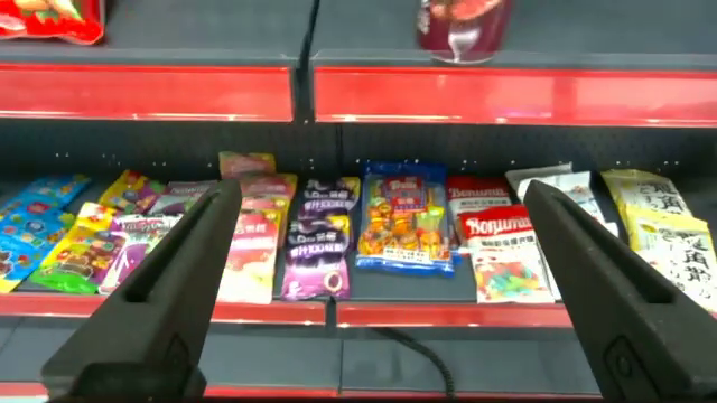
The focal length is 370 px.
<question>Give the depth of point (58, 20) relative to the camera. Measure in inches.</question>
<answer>11.3 in</answer>
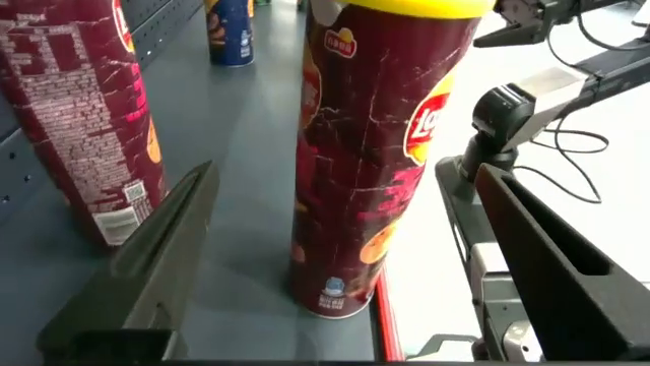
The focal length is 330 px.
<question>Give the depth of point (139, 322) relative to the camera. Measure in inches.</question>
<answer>2.7 in</answer>
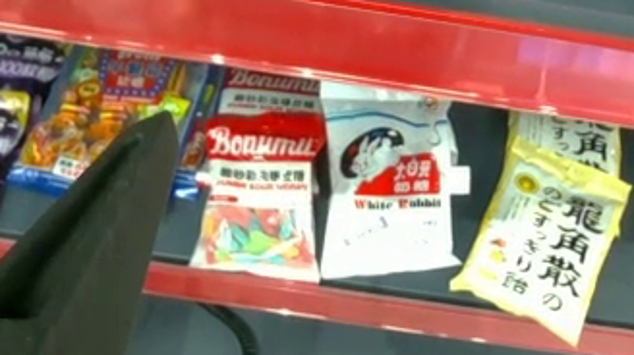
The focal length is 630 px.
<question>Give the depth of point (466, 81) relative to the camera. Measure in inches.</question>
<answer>11.0 in</answer>
